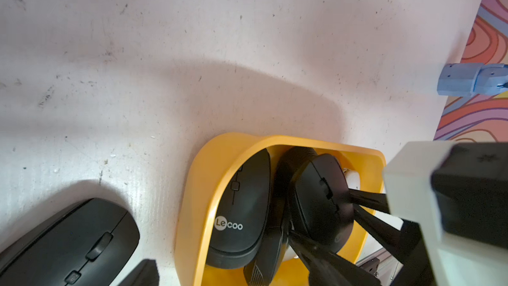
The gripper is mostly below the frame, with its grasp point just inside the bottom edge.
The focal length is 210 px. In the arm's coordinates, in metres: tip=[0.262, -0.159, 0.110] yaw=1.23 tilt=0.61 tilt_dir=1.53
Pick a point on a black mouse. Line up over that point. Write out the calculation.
Black mouse: pixel (322, 201)
Spot straight below the gripper: (163, 186)
Offset right in the picture ≈ 0.124 m
Offset up in the picture ≈ -0.023 m
Picture right, in the arm's axes = (cos(yaw), sin(yaw)) = (cos(1.23), sin(1.23)) = (0.334, 0.942)
Picture up, in the arm's axes = (-sin(yaw), cos(yaw)) = (-0.942, 0.334)
Move = offset right × picture right + offset up × picture up = 0.124 × (0.334, 0.942) + (-0.023) × (-0.942, 0.334) = (0.063, 0.109) m
Target = tip + move = (0.262, -0.159) + (0.063, 0.109) = (0.325, -0.050) m
Distance to move = √(0.063² + 0.109²) = 0.126 m
Lined up to begin with (within 0.02 m)? 0.126 ≥ 0.02, so no
